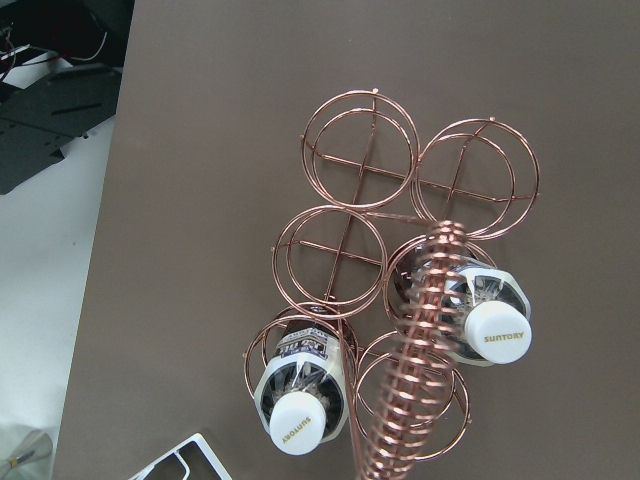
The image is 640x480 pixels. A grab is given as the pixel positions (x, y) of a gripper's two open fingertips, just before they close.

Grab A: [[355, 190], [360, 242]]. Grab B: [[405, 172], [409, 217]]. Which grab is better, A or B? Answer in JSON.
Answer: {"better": "A", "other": "slips"}

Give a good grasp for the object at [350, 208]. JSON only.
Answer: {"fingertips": [[346, 223], [367, 191]]}

